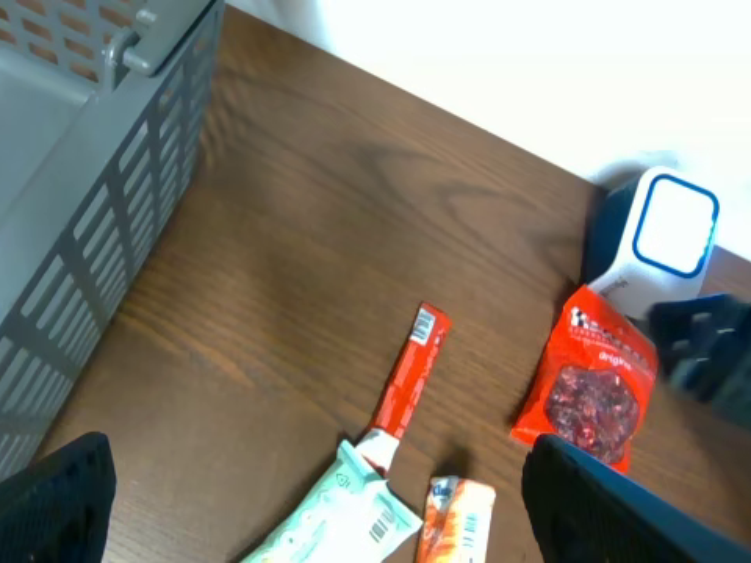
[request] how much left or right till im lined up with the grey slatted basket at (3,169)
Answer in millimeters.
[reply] 252 mm to the left.
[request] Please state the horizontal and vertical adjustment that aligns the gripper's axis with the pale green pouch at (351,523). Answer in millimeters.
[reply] 27 mm to the right, then 247 mm down.
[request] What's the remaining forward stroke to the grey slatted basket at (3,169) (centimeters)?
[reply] About 33.5 cm.
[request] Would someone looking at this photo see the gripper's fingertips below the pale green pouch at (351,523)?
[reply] No.
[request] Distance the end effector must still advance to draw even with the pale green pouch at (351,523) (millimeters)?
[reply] About 183 mm.
